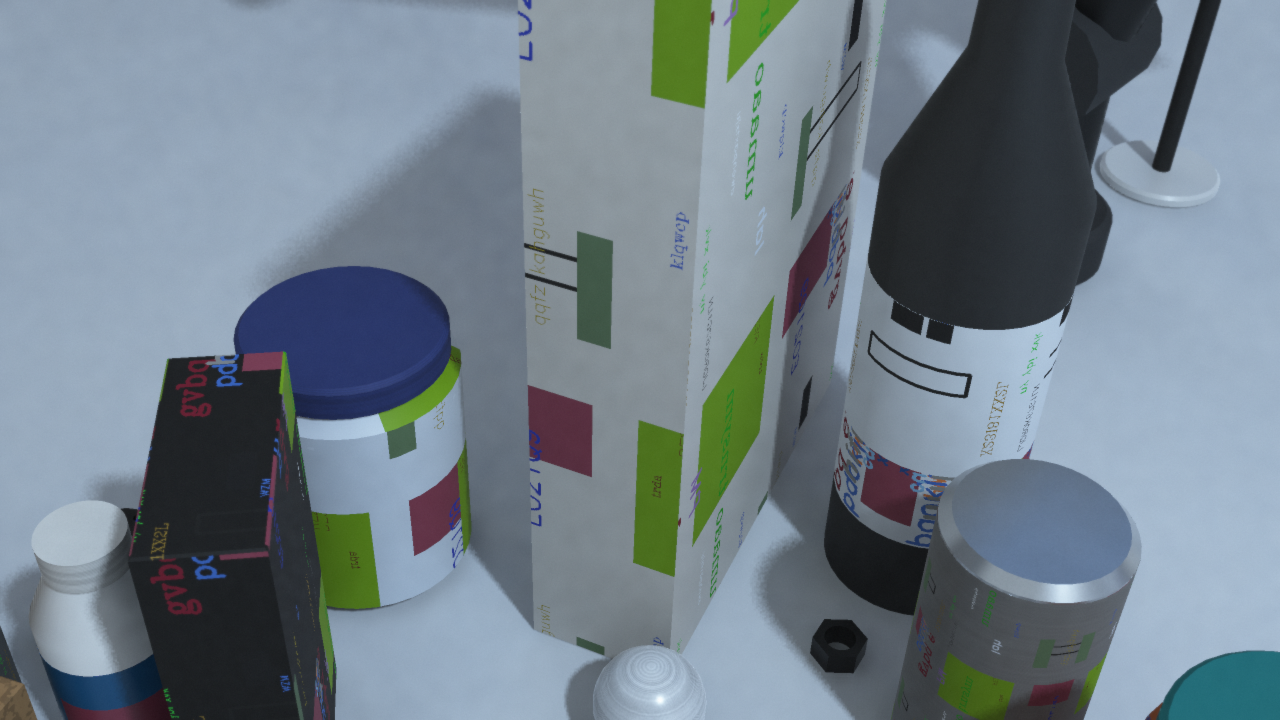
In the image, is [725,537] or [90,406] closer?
[725,537]

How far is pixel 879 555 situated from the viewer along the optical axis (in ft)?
1.906

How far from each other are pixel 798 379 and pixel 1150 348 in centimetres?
22.3

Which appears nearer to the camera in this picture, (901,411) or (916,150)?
(916,150)

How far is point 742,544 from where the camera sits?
0.623m

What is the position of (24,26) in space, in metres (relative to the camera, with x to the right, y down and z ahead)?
(-0.429, -0.233, 0.994)

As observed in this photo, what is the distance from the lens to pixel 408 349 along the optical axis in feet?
1.752

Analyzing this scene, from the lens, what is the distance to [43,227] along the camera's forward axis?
800 mm

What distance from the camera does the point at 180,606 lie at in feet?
1.321

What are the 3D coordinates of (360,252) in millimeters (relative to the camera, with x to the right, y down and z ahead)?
(-155, -60, 790)

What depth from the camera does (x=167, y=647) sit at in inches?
16.23

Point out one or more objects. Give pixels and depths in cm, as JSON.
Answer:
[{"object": "nut", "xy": [838, 635], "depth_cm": 57.9}, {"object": "bottle", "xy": [93, 617], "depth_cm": 46.7}]

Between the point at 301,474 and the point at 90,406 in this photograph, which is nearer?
the point at 301,474

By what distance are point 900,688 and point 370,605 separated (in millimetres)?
214

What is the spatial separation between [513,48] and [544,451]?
0.537 meters

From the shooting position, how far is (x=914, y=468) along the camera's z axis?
0.546 metres

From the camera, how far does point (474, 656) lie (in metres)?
0.570

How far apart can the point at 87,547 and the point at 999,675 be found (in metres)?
0.300
